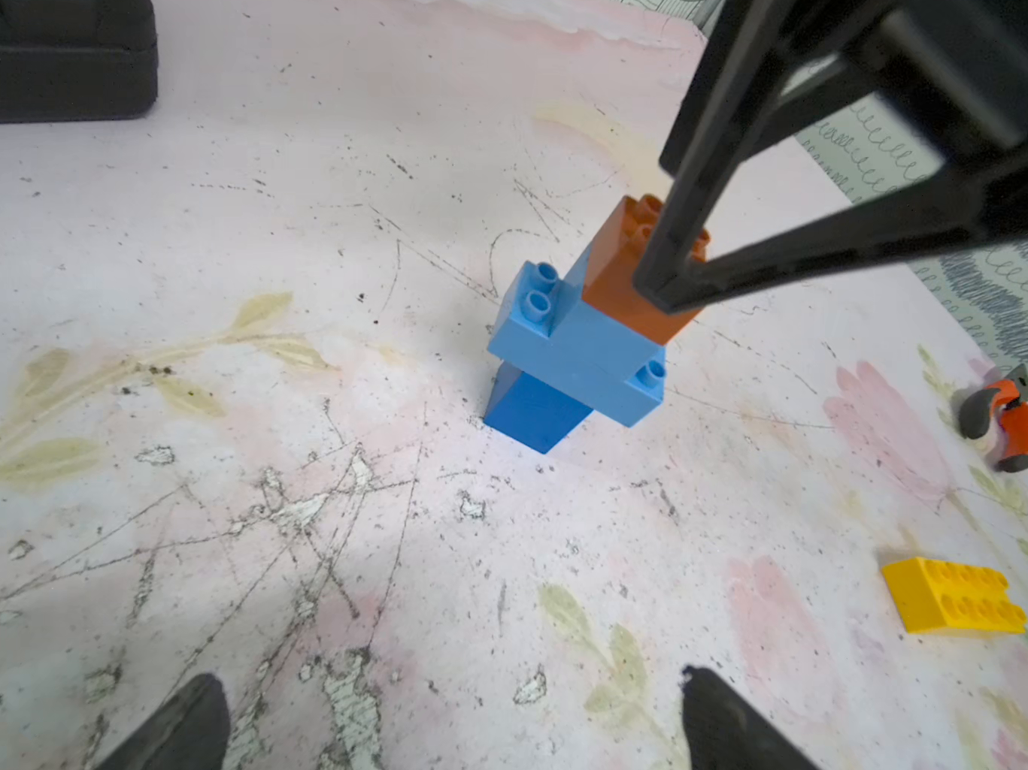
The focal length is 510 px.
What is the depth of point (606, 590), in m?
0.204
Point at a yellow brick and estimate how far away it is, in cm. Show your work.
Position in the image: (950, 598)
Edges: (954, 563), (954, 631)
Span in pixels = 631 − 563 = 68 px
True span ≈ 3.4 cm
Distance from the camera = focal length × true span / span in pixels = 510 × 3.4 / 68 = 25.5 cm
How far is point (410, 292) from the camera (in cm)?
24.2
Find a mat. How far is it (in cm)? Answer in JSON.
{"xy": [56, 249], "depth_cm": 18.7}
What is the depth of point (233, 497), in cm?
16.9
